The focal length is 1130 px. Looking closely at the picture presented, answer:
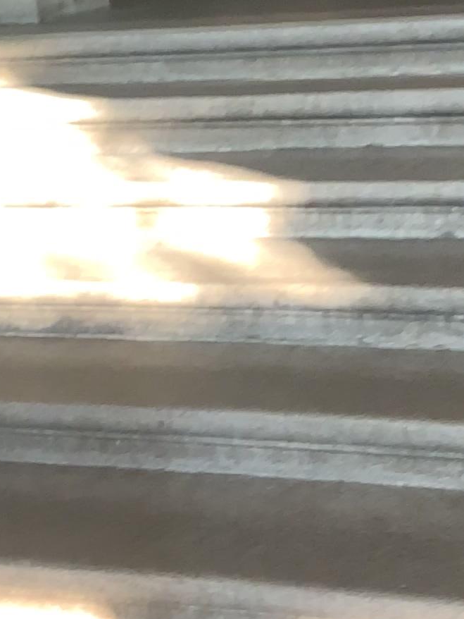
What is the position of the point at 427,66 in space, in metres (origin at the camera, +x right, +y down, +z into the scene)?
(0.48, -0.60, 2.76)

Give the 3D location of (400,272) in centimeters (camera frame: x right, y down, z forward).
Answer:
(35, -8, 232)

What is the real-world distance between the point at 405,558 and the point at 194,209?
1.03 meters

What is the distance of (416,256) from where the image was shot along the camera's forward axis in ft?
7.62

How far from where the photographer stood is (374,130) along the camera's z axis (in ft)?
8.82

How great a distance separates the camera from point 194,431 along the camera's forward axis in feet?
6.89

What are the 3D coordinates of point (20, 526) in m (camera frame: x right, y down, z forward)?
(-0.37, 0.37, 2.00)

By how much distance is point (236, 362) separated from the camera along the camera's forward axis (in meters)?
2.22

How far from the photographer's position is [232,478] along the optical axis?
6.79 feet

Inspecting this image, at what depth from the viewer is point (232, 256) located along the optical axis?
2.44 meters

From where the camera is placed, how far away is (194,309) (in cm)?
234

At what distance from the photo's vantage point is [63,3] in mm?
3932

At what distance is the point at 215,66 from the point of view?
2888 millimetres
